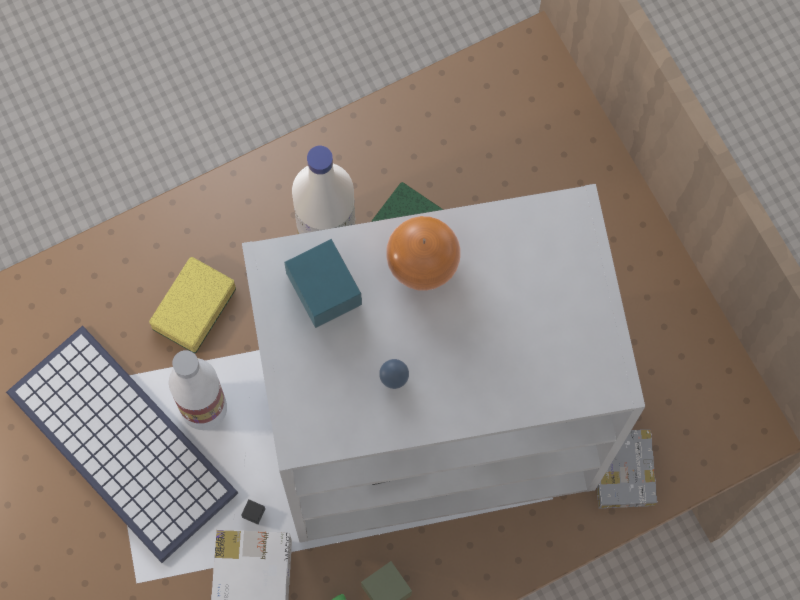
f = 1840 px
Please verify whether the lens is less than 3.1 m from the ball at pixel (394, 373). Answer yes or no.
Yes

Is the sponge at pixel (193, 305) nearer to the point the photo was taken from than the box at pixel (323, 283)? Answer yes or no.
No

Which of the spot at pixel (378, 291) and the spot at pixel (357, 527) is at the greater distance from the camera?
The spot at pixel (357, 527)

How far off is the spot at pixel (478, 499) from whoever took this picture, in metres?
2.33 m

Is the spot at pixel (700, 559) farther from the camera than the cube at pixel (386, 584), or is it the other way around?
The spot at pixel (700, 559)

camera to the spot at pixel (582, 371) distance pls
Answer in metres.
1.91 m

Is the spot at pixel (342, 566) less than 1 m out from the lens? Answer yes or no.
No

